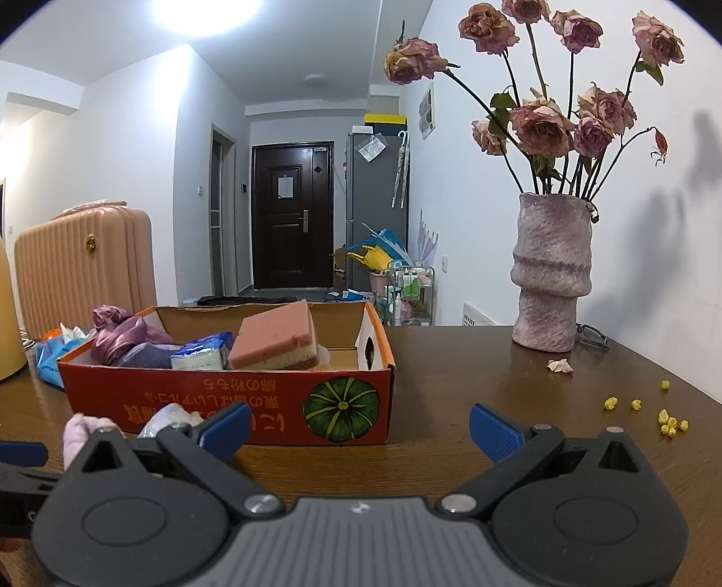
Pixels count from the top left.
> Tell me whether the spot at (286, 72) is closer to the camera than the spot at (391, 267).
Nope.
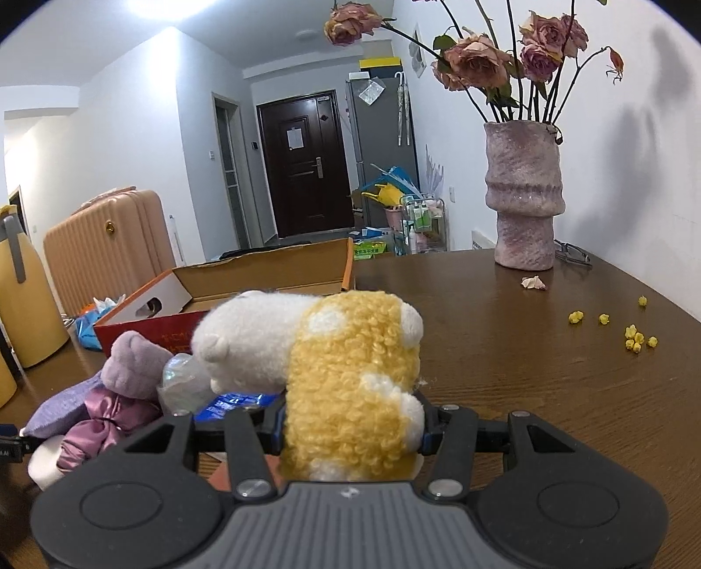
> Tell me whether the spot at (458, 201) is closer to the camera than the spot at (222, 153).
Yep.
